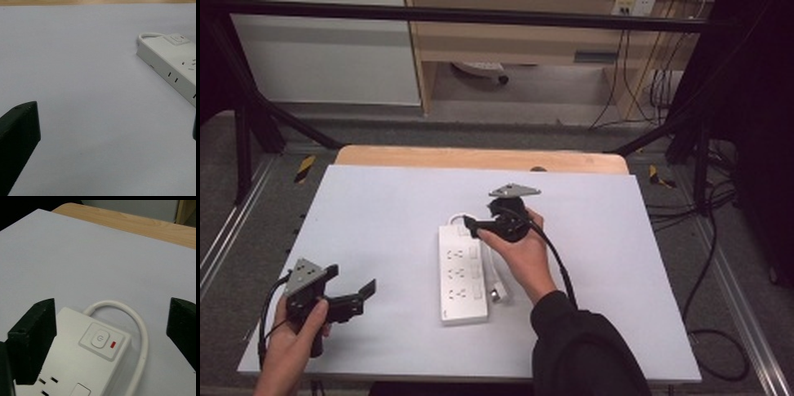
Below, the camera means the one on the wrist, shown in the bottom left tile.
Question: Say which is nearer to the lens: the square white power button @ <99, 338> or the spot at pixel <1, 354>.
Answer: spot at pixel <1, 354>

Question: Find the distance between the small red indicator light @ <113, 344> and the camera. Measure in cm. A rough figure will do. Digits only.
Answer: 16

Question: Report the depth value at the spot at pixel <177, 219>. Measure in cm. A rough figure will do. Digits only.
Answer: 124

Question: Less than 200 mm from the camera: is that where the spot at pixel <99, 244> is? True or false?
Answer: False.

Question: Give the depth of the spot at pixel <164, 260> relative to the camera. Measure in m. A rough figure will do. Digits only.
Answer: 0.27

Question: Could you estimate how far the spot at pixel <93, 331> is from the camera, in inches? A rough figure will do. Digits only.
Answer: 7

